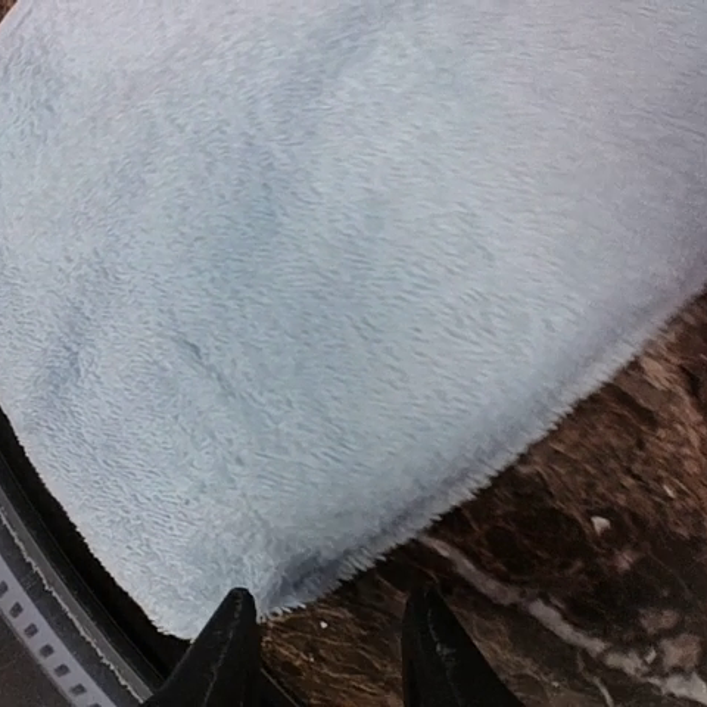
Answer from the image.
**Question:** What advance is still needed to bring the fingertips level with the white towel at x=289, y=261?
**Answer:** It's 1.1 inches.

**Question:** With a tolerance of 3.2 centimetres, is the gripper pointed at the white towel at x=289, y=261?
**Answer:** No

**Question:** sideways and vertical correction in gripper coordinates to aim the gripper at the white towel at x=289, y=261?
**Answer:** It's 0.3 inches to the left and 2.5 inches up in the gripper's frame.

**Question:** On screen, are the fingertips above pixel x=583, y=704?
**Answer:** Yes.

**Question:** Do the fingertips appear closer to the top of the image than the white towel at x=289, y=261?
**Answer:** No.

